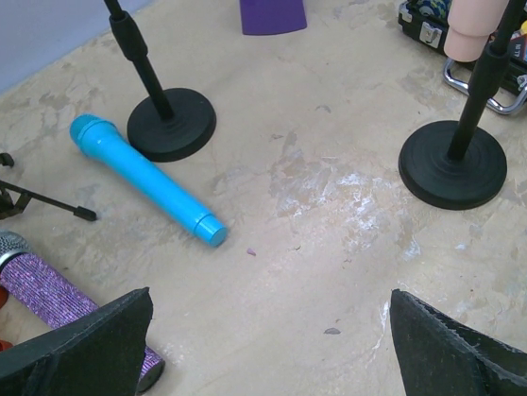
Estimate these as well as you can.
The distance from the gripper fingertips to the glittery purple microphone is what? No need to be exact.
36 centimetres
the short round-base stand at [454, 183] less than 40 centimetres from the end effector fingertips
Return a boolean.
true
